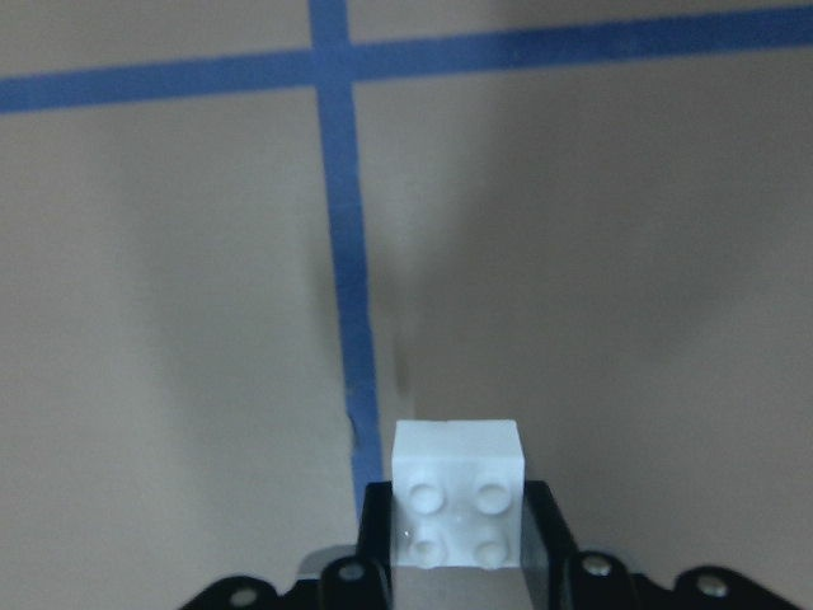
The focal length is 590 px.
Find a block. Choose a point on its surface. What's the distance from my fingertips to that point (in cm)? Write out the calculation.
Where the fingertips would meet: pixel (455, 518), depth: about 16.0 cm
Block: pixel (459, 470), depth: about 14.6 cm
Forward = object depth - fingertip depth = 14.6 - 16.0 = -1.4 cm
Right of the fingertips: about 0.0 cm
Down from the fingertips: about -1.7 cm
Distance = sqrt(forward^2 + right^2 + down^2) = sqrt((-1.4)^2 + 0.0^2 + (-1.7)^2) = 2.2 cm
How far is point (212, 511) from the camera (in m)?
0.203
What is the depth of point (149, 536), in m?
0.207
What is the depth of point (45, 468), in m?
0.202
